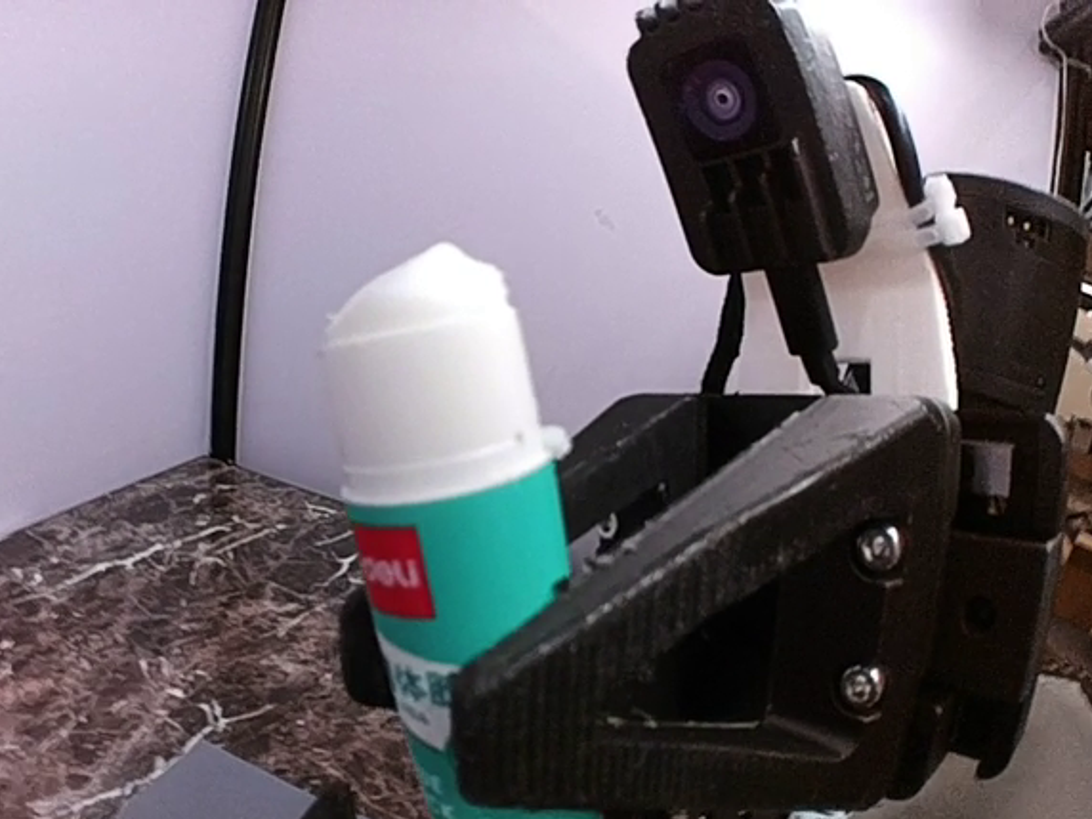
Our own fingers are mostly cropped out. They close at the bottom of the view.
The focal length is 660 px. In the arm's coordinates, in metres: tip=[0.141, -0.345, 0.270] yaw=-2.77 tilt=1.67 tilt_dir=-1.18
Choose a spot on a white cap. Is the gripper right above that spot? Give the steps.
White cap: at (436, 415)
Spot straight below the gripper: (485, 808)
Error right in the image ~ -0.015 m
Error up in the image ~ -0.010 m (measured parallel to the ground, though from here the point appears above the landing spot)
Image right, in the arm's axes = (cos(yaw), sin(yaw)) = (cos(-2.77), sin(-2.77)) = (-0.932, -0.363)
Image up, in the arm's axes = (-sin(yaw), cos(yaw)) = (0.363, -0.932)
Move = error right * image right + error up * image up = -0.015 * (-0.932, -0.363) + (-0.010) * (0.363, -0.932) = (0.010, 0.015) m
Goal = tip + move = (0.141, -0.345) + (0.010, 0.015) = (0.151, -0.330) m
Distance to move = sqrt(0.010**2 + 0.015**2) = 0.018 m
Lined up (within 0.02 m)? 0.018 < 0.02, so yes
